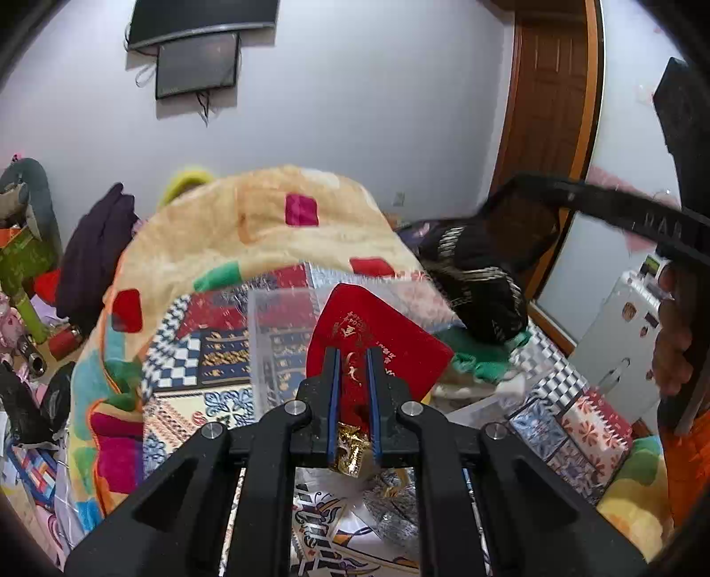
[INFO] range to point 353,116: 131 centimeters
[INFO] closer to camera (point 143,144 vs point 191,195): point 191,195
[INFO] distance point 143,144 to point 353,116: 113 centimeters
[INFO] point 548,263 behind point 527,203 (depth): 94 centimeters
